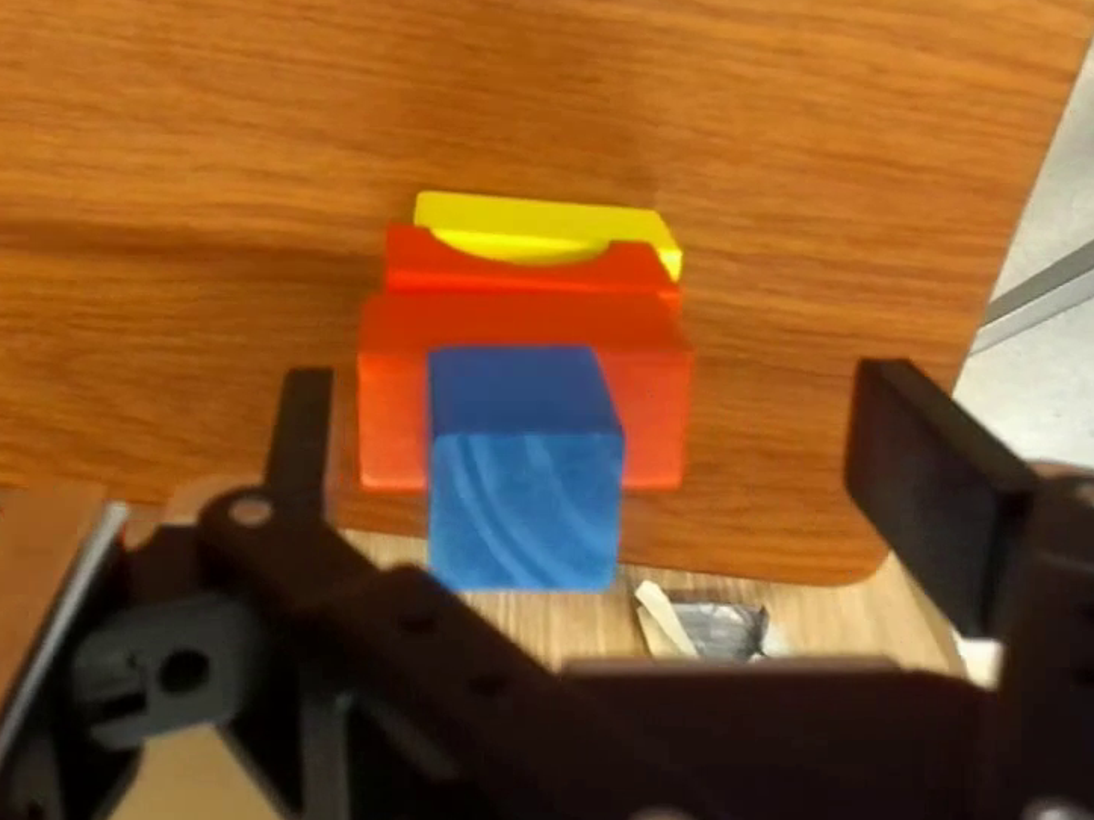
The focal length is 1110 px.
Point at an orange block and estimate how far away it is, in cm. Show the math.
Position in the image: (425, 267)
Opposite edges: (384, 257), (669, 276)
Span in the image = sqrt((669 - 384)**2 + (276 - 257)**2) = 286 px
Physical span ~ 6.3 cm
Distance from the camera = focal length * physical span / span in the image = 1110 * 6.3 / 286 = 24.5 cm
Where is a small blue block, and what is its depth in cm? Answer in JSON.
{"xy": [527, 437], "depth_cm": 18.5}
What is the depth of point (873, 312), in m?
0.292
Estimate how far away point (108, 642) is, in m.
0.106
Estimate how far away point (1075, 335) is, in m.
1.154
